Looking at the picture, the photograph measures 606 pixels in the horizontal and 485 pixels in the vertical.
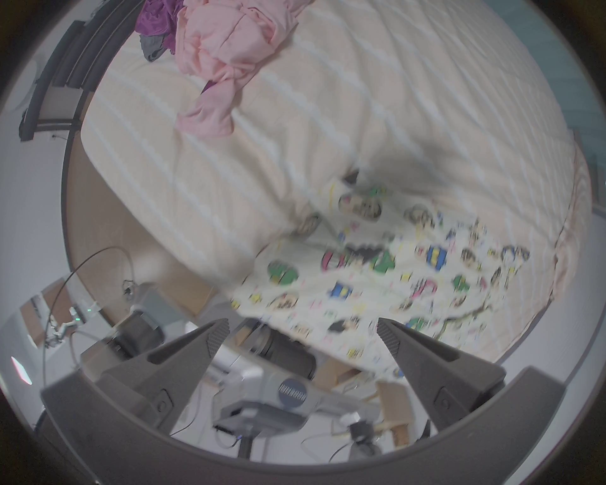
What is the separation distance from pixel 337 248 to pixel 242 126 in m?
0.216

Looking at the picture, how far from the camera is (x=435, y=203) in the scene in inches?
7.23

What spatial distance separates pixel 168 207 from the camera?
23.6 cm

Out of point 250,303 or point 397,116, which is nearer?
point 397,116

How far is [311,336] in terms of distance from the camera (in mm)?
293

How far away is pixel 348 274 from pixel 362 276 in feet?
0.070

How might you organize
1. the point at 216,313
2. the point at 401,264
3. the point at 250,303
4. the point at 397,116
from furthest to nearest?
the point at 216,313 → the point at 250,303 → the point at 401,264 → the point at 397,116

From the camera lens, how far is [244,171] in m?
0.208

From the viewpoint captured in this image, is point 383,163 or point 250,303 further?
point 250,303

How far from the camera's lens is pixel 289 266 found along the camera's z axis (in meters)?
0.233

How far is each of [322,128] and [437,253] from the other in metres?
0.252

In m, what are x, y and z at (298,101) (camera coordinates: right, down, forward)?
(-0.004, -0.187, 0.176)

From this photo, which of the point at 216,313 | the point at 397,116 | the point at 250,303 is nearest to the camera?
the point at 397,116

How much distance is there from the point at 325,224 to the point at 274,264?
9.3 centimetres

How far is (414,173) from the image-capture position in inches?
7.12

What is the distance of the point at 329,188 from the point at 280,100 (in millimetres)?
143

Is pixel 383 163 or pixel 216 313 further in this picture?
pixel 216 313

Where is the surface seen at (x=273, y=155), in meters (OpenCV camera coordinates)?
(-0.038, -0.115, 0.199)

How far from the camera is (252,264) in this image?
0.835 feet

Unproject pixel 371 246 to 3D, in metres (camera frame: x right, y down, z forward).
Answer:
(0.085, 0.005, 0.192)

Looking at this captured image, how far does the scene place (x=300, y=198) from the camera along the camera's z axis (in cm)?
21.5

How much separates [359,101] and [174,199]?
322 millimetres

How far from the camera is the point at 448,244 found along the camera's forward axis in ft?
0.678
